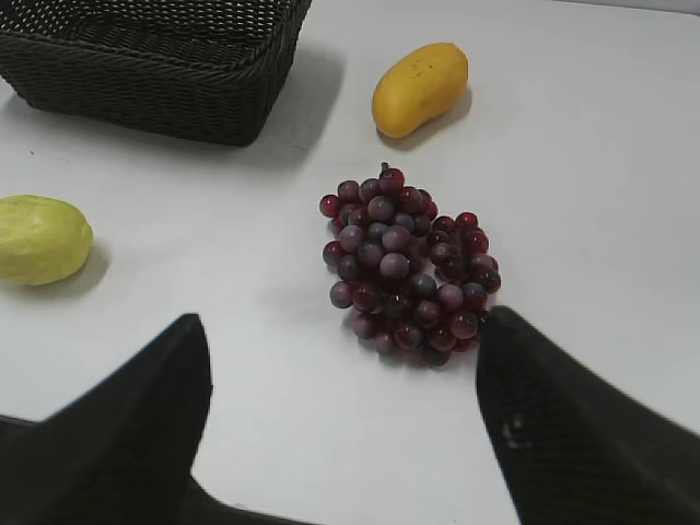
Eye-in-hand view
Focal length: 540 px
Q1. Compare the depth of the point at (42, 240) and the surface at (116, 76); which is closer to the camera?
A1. the point at (42, 240)

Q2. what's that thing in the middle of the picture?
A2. it's a bunch of dark red grapes.

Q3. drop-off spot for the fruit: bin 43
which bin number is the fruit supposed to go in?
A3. bin 43

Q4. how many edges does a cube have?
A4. 12 edges

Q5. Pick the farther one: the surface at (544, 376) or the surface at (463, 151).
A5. the surface at (463, 151)

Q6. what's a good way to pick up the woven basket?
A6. grip it by its rim and lift it slowly so it stays level.

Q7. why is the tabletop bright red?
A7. it isn't red, the tabletop is white.

